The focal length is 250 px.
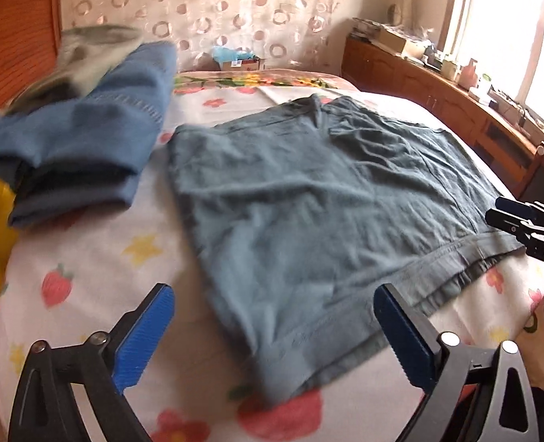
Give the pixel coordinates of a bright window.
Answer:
(519, 31)

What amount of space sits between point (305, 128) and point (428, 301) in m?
0.213

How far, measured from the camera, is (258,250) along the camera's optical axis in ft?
0.506

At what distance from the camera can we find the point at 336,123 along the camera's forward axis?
0.280 metres

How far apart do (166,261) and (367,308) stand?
0.420ft

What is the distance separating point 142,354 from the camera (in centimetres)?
7.4

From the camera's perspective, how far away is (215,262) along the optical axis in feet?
0.463

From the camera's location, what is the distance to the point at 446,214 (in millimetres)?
198

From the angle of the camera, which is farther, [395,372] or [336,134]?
[336,134]

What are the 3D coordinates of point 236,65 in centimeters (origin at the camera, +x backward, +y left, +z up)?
(-145.9, 24.5, 107.5)

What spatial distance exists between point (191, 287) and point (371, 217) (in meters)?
0.141

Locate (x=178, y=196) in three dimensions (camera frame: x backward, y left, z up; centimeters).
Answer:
(-18.2, 7.3, 1.9)

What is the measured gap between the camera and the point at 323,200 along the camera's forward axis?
7.37 inches

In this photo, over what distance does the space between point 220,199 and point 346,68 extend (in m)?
2.159

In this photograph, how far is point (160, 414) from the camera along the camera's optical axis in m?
0.088

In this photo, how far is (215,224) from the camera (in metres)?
0.165

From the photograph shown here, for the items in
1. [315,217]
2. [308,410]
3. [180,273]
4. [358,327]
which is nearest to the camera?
[308,410]

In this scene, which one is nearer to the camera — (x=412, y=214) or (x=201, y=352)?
(x=201, y=352)
